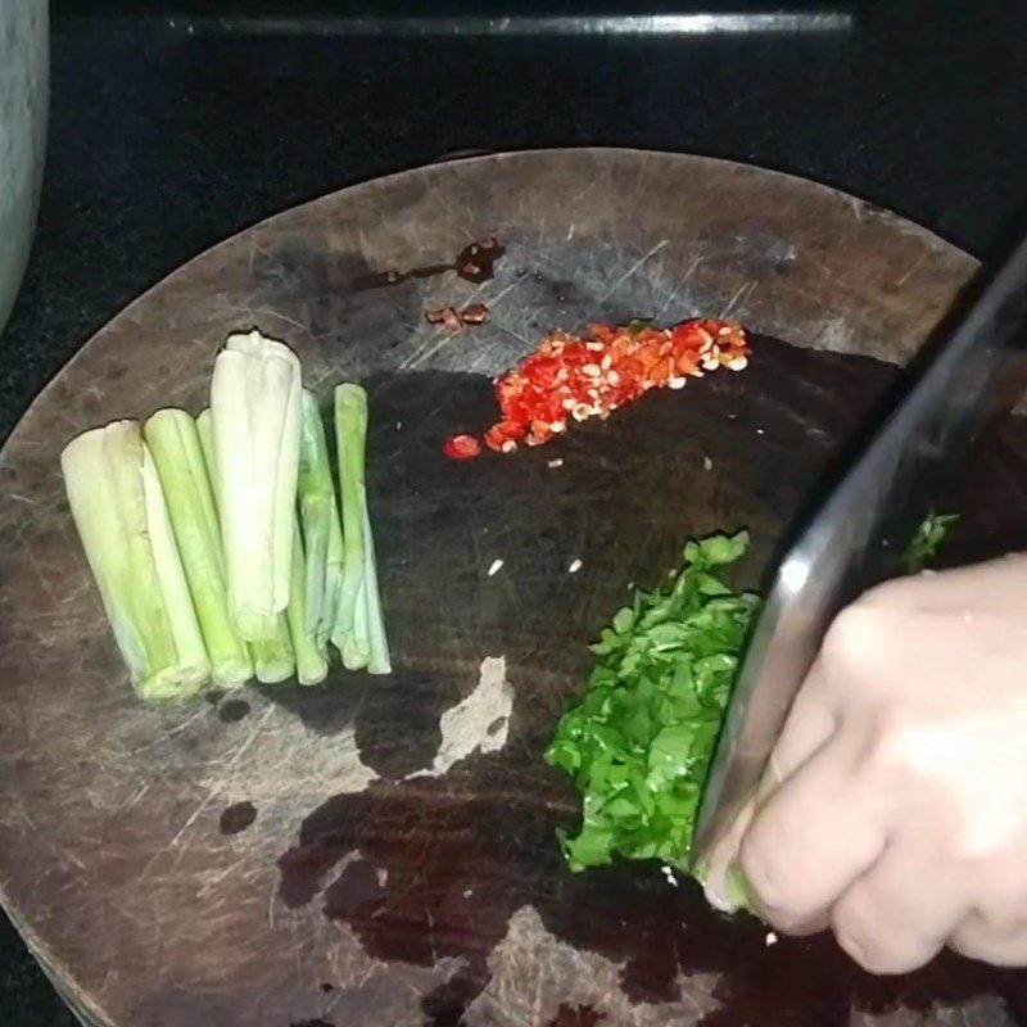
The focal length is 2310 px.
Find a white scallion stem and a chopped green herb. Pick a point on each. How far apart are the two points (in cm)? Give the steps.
White scallion stem: pixel (257, 475), depth ≈ 67.5 cm
Chopped green herb: pixel (654, 711), depth ≈ 63.3 cm
Offset across the image ≈ 13.1 cm
Depth offset = 67.5 - 63.3 = 4.2 cm
Total distance = √(offset across the image² + depth offset²) = √(13.1² + 4.2²) = 13.8 cm
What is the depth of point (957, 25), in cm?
96.0
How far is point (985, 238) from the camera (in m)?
0.879
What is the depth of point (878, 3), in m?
0.955
